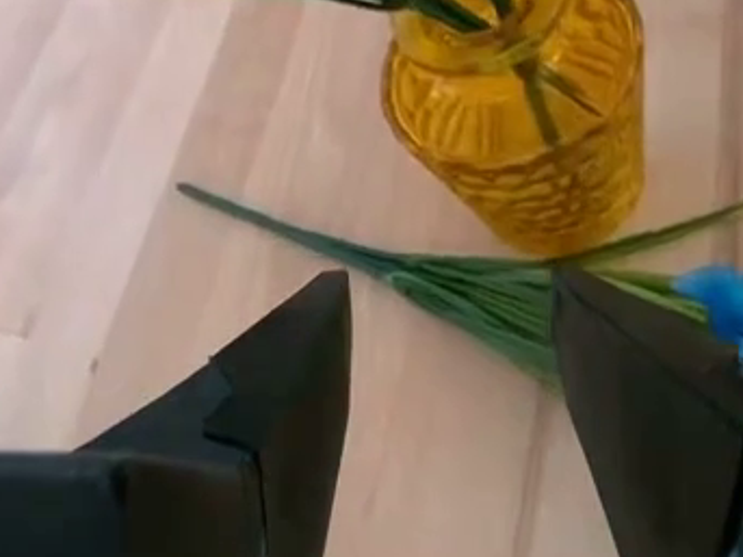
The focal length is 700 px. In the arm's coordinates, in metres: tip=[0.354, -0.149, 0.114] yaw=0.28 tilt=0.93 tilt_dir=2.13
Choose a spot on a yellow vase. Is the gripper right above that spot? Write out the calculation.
Yellow vase: at (551, 183)
Spot straight below the gripper: (562, 449)
Error right in the picture: about 0.012 m
Error up in the picture: about 0.058 m
Picture right, in the arm's axes = (cos(yaw), sin(yaw)) = (cos(0.28), sin(0.28)) = (0.961, 0.276)
Picture up, in the arm's axes = (-sin(yaw), cos(yaw)) = (-0.276, 0.961)
Move = error right * picture right + error up * picture up = 0.012 * (0.961, 0.276) + 0.058 * (-0.276, 0.961) = (-0.004, 0.059) m
New position = tip + move = (0.354, -0.149) + (-0.004, 0.059) = (0.350, -0.090) m
Length of the move = sqrt((-0.004)^2 + 0.059^2) = 0.059 m
Lined up (within 0.02 m)? 0.059 >= 0.02, so no
